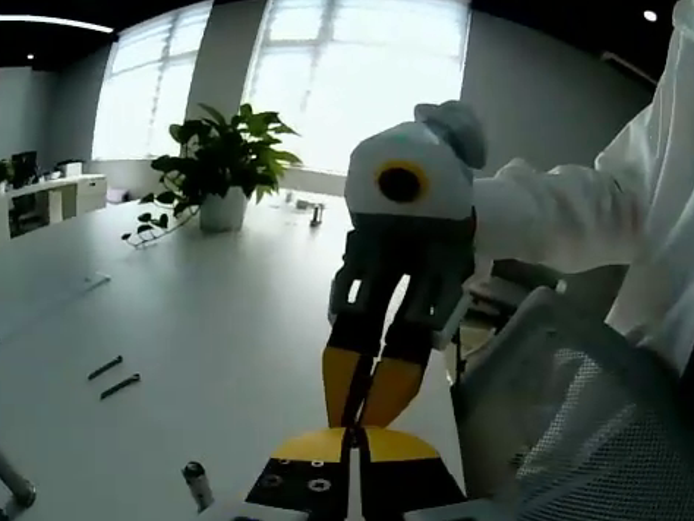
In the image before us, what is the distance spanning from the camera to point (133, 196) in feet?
9.622

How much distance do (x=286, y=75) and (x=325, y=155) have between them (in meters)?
0.853

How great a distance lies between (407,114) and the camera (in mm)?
2298

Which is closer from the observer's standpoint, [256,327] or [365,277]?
[365,277]

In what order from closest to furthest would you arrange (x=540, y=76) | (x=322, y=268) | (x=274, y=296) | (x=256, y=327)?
(x=256, y=327) < (x=274, y=296) < (x=322, y=268) < (x=540, y=76)

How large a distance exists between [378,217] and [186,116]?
312.5 centimetres

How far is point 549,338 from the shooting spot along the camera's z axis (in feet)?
0.834

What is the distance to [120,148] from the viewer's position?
2839 millimetres

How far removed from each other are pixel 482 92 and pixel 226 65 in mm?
2229

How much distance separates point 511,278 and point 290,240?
1613 millimetres

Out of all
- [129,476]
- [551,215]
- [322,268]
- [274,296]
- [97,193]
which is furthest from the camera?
[97,193]

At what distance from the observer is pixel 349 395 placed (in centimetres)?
14.1

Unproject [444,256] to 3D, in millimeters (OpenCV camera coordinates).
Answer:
(58, -3, 178)

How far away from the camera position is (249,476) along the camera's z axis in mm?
187

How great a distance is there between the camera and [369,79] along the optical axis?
2267 mm

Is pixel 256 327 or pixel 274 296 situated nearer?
pixel 256 327

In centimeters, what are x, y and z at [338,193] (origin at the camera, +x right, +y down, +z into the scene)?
(-6.5, -54.5, 249.4)

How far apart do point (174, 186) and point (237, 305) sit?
488 mm

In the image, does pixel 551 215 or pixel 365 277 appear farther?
pixel 551 215

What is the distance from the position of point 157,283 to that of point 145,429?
31.8 centimetres

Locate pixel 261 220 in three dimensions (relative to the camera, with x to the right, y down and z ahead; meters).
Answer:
(-0.284, -0.138, 1.004)

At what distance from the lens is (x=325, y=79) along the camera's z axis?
2319 mm

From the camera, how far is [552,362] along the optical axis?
240 mm
